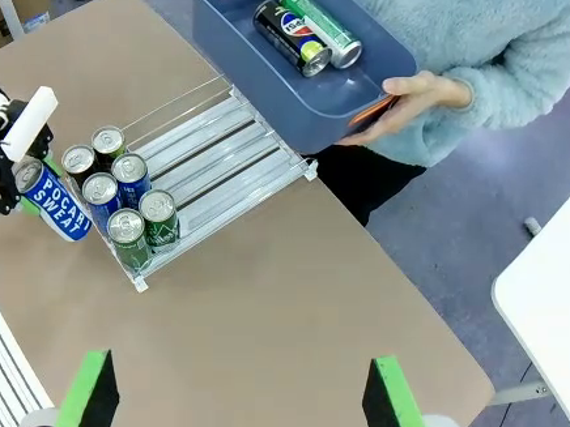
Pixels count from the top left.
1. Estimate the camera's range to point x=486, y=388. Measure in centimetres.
74.2
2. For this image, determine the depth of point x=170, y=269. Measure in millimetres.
743
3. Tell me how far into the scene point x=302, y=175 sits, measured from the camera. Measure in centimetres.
85.4
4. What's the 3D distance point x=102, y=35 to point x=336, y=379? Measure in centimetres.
85.0
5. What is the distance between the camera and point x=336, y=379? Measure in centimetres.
71.0
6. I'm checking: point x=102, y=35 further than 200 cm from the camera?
No
